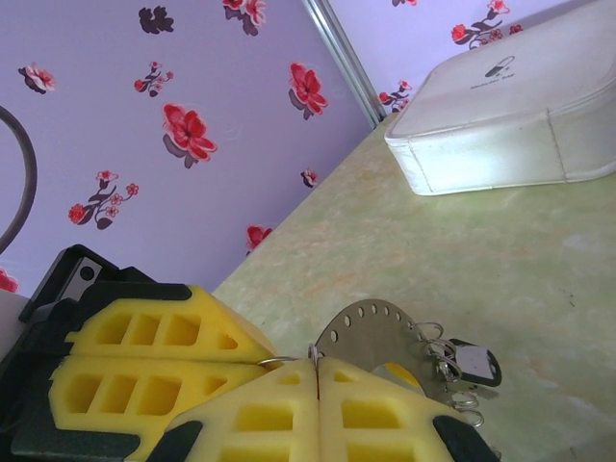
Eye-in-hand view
[request] Quick check: how far is pixel 244,434 from pixel 119,389? Report lengths in cm. Round it.
[reply] The distance separating pixel 244,434 and pixel 119,389 is roughly 6 centimeters.
[request] What depth would a depth sensor at the camera report for pixel 95,242? Report lengths in cm. Round it.
[reply] From the lens, pixel 95,242 is about 63 centimeters away.
[request] is pixel 124,57 more distant from the lens than pixel 577,287
[reply] Yes.
[request] Of pixel 244,434 and pixel 463,240, which sits deeper in the scene?
[reply] Measured from the camera, the farther of pixel 244,434 and pixel 463,240 is pixel 463,240.
[request] From the camera, how far is pixel 253,186? Report lengths in cm. Round it.
[reply] The camera is separated from pixel 253,186 by 77 centimeters.
[request] is pixel 119,389 further away than 4.7 centimeters from cam
[reply] Yes.
[request] Now find how far pixel 124,57 is from pixel 253,186. Report lengths in cm. Round it.
[reply] As the crow flies, pixel 253,186 to pixel 124,57 is 32 centimeters.
[request] what is distance between pixel 577,287 and pixel 463,240
Report lengths in cm. Round it.
[reply] Pixel 577,287 and pixel 463,240 are 13 centimeters apart.
